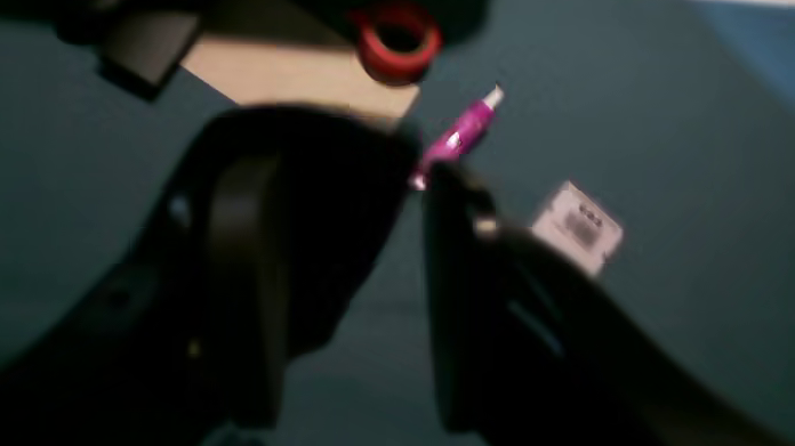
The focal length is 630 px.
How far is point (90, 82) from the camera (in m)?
0.35
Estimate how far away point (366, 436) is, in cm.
32.3
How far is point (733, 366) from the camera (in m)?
0.38
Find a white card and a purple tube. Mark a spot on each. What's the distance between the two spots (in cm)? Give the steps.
White card: pixel (575, 226), depth ~ 37.0 cm
Purple tube: pixel (458, 140), depth ~ 37.4 cm
Difference in the image plane ~ 8.5 cm
Depth difference = 37.4 - 37.0 = 0.4 cm
Straight-line distance = sqrt(difference in the image plane**2 + depth difference**2) = sqrt(8.5**2 + 0.4**2) = 8.5 cm
